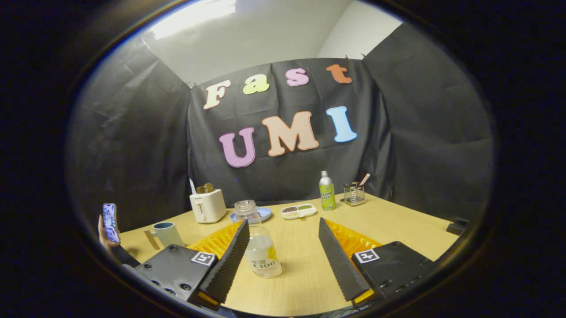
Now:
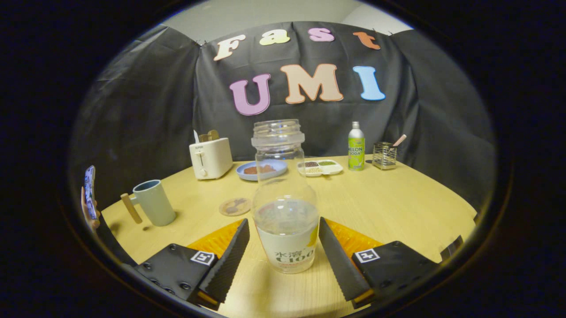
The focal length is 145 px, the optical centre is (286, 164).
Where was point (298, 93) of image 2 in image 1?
[278, 146]
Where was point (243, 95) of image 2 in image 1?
[232, 148]
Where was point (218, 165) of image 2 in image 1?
[215, 212]
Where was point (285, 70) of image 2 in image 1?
[266, 122]
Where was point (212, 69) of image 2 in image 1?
[202, 117]
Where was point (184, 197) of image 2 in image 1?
[188, 234]
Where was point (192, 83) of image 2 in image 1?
[186, 131]
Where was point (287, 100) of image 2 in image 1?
[270, 153]
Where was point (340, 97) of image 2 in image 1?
[316, 144]
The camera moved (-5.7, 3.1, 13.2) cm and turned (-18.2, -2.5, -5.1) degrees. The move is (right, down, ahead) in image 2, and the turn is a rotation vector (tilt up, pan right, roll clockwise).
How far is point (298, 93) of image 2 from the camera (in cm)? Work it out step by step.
In image 1: (278, 146)
Lens distortion: too large to triangulate
Depth ≈ 80.3 cm
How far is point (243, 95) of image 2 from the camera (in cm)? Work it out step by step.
In image 1: (232, 148)
Lens distortion: too large to triangulate
Depth ≈ 89.5 cm
